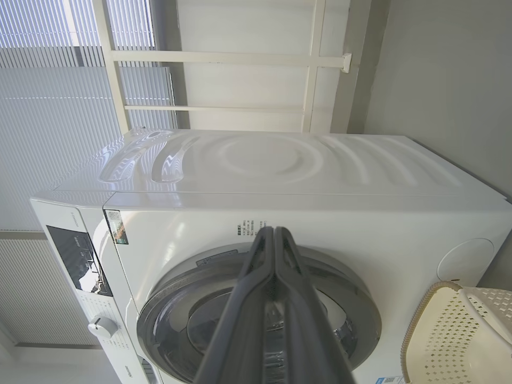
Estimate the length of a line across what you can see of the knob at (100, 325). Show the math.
Physical size: about 4.3 cm
Edge pixels: (93, 318), (111, 336)
Apparent size = sqrt((111 - 93)^2 + (336 - 318)^2) = 25 px
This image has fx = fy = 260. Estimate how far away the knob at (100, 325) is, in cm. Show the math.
Depth = focal length * physical size / apparent size = 260 * 4.3 / 25 = 44.7 cm
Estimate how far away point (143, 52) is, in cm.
77.4
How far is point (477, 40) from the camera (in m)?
0.519
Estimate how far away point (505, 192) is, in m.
0.457
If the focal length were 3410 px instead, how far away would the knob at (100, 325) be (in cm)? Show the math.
Depth = focal length * physical size / apparent size = 3410 * 4.3 / 25 = 586.5 cm
